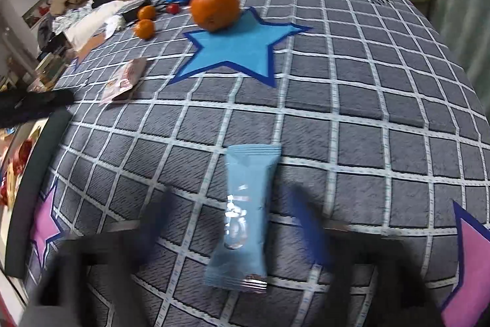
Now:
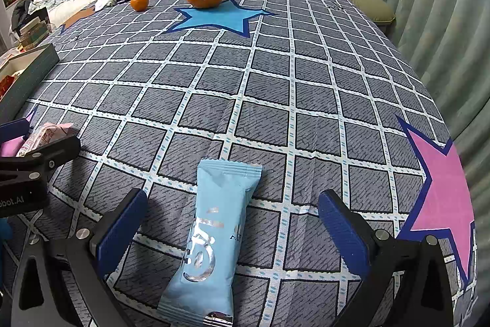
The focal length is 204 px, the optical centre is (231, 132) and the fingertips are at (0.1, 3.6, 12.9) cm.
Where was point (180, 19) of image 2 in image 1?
[190, 53]
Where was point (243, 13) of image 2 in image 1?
[267, 33]
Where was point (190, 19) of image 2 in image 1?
[201, 51]
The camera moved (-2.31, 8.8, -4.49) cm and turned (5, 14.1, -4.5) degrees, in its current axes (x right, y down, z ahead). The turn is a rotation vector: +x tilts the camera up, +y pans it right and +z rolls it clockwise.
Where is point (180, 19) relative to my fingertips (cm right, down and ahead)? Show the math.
Same point in image 1: (190, 53)
Lens distortion: too large to triangulate
Estimated depth ~ 26.7 cm
Right of the camera ~ -7.6 cm
Down from the camera ~ -16.9 cm
From the fingertips = (right, down, depth) - fingertips = (-7.6, -16.9, 26.7) - (0.1, 3.6, 12.9) = (-7.7, -20.5, 13.8) cm
Between the fingers? no
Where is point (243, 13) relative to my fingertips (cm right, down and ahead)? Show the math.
Same point in image 1: (267, 33)
Lens distortion: too large to triangulate
Estimated depth ~ 27.6 cm
Right of the camera ~ 1.8 cm
Down from the camera ~ -18.2 cm
From the fingertips = (right, down, depth) - fingertips = (1.8, -18.2, 27.6) - (0.1, 3.6, 12.9) = (1.7, -21.8, 14.7) cm
Between the fingers? no
